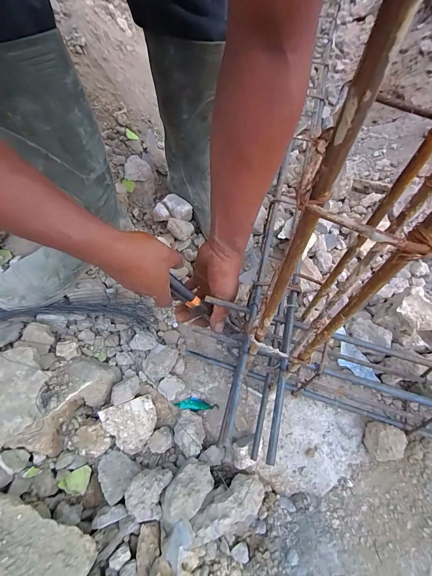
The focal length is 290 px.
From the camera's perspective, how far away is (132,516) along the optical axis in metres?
0.376

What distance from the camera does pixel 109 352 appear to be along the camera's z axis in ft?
1.675

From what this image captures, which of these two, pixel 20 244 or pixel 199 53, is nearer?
pixel 199 53

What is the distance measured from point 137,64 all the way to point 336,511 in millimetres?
1032

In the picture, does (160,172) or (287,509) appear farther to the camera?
(160,172)

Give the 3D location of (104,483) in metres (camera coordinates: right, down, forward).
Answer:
(-0.160, 0.280, 0.410)

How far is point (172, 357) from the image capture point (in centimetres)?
49.3

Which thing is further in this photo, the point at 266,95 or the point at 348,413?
the point at 348,413

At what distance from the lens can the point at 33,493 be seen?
1.312 ft

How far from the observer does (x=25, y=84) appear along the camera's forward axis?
344 millimetres

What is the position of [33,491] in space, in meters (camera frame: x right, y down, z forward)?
(-0.257, 0.286, 0.401)

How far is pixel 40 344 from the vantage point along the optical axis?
445mm

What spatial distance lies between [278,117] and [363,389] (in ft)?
1.465

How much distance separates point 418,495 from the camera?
0.414 m

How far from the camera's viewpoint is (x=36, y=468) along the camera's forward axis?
402mm

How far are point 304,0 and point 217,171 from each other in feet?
0.571

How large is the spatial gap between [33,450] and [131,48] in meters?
0.911

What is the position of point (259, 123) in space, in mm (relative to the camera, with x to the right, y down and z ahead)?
(45, -171, 296)

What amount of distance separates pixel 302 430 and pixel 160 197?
0.569 metres

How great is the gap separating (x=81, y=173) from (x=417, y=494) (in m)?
0.686

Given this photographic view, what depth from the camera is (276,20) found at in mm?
234

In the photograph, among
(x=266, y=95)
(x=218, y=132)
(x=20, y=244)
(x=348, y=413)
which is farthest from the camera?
(x=20, y=244)

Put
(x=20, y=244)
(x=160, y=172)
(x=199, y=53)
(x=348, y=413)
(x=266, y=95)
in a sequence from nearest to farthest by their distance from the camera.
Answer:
(x=266, y=95), (x=199, y=53), (x=348, y=413), (x=20, y=244), (x=160, y=172)
